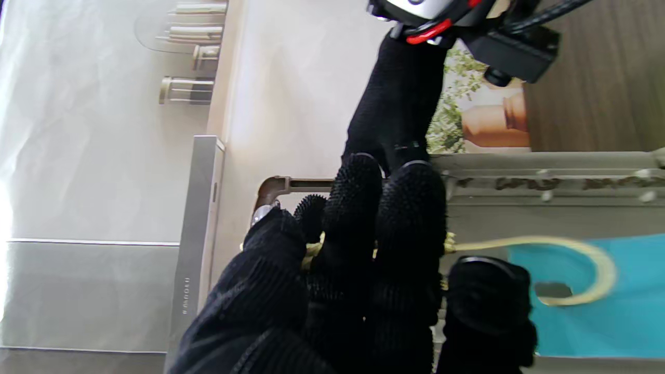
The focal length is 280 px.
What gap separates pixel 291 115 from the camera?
0.52 m

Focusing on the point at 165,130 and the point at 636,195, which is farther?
the point at 165,130

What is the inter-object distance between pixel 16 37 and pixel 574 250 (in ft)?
3.21

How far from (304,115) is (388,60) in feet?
1.14

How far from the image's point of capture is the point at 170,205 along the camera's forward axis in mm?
500

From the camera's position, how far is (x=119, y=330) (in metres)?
0.46

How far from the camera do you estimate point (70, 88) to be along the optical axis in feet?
1.79

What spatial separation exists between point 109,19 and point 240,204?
46.9cm

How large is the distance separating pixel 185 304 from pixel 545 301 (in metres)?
0.45

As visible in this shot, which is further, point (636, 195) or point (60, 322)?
point (60, 322)

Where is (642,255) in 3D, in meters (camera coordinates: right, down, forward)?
(0.213, 0.036, 0.185)

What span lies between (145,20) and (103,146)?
0.26m

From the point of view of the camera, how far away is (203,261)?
1.481 ft

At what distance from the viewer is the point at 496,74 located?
0.17 m

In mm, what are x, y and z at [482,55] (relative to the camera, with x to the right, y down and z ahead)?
(93, -85, 163)

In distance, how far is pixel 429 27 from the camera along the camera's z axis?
16.1cm

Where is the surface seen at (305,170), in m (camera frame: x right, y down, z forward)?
(-0.029, -0.054, 0.502)

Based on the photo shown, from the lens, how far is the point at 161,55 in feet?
1.78

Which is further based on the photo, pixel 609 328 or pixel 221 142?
pixel 221 142

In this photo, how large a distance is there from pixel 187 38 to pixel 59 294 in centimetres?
51.4

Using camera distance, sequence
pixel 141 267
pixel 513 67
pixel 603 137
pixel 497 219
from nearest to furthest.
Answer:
pixel 513 67 < pixel 497 219 < pixel 603 137 < pixel 141 267

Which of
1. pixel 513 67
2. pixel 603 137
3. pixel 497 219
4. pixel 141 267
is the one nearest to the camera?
pixel 513 67

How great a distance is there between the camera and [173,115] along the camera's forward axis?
0.53 m
